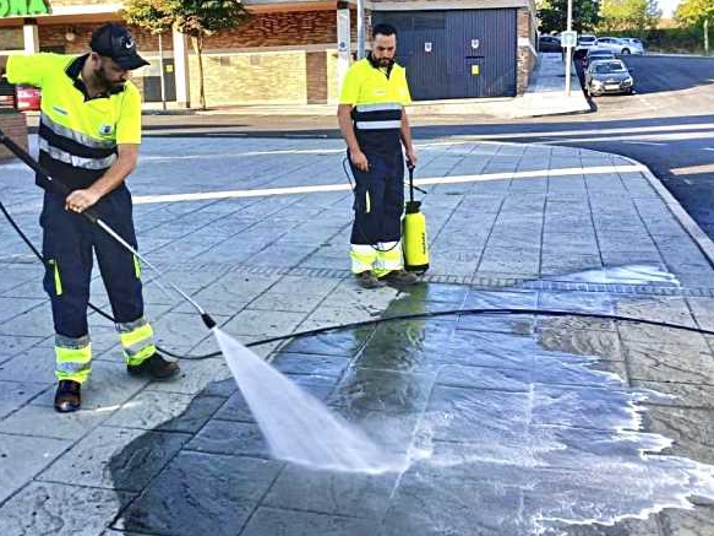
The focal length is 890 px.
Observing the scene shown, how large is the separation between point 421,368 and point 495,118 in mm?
25364

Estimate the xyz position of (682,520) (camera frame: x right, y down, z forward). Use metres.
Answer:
(1.24, 0.96, 3.38)

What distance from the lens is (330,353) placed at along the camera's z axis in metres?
5.31

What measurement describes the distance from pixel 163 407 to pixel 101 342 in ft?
4.05

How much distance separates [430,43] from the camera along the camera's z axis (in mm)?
37742

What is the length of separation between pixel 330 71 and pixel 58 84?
34508 millimetres

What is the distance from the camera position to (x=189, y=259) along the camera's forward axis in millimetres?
7745

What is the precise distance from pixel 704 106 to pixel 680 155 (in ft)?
49.3

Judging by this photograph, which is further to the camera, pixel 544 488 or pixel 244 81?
pixel 244 81

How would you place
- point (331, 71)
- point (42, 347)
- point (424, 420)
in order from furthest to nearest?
1. point (331, 71)
2. point (42, 347)
3. point (424, 420)

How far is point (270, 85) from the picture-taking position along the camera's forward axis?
38.8 meters

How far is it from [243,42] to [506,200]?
30167 mm

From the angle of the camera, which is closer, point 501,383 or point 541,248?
point 501,383

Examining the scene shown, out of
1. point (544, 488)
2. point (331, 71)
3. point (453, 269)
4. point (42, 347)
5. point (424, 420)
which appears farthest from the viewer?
point (331, 71)

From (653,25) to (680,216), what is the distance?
77270 mm

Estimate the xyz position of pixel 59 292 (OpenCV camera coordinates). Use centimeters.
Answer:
(-152, 12, 450)

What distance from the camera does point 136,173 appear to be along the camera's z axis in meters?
14.1

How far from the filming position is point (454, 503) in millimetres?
3496

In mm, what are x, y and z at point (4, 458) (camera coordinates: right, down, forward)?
(-1563, 841, 3908)

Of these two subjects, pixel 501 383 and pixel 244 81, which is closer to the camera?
pixel 501 383

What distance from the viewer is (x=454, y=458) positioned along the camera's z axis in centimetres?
391

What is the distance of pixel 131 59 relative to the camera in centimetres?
420

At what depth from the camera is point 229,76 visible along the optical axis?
128 ft
